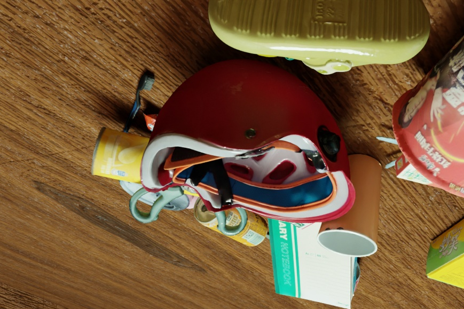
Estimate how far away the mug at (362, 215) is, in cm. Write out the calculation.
Opposite edges: (352, 154), (347, 255)
Actual size: about 13.6 cm
Size in the image = sqrt((352 - 347)^2 + (255 - 154)^2) = 101 px
Focal length: about 490 px
Depth = focal length * actual size / size in the image = 490 * 13.6 / 101 = 66.0 cm
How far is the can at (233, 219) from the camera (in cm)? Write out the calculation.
Opposite edges: (194, 205), (266, 236)
Actual size: about 13.0 cm
Size in the image = sqrt((266 - 194)^2 + (236 - 205)^2) = 78 px
Depth = focal length * actual size / size in the image = 490 * 13.0 / 78 = 81.7 cm
